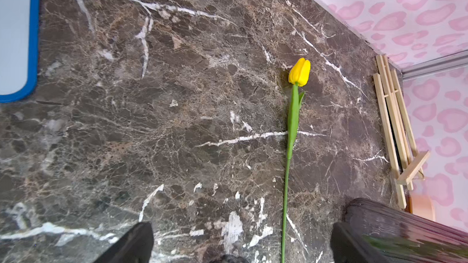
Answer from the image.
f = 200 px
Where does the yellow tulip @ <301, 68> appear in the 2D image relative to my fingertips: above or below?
The yellow tulip @ <301, 68> appears above the fingertips in the 2D image.
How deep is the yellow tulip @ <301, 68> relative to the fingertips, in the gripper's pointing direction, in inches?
10.9 inches from the fingertips.
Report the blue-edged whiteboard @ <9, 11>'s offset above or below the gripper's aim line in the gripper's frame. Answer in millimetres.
Move the gripper 90 millimetres up.
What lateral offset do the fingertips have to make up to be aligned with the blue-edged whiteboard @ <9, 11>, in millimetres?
About 202 millimetres left.
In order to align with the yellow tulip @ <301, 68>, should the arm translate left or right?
Right, as far as I can tell.
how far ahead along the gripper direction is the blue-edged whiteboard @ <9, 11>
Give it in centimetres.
Approximately 13.3 centimetres.
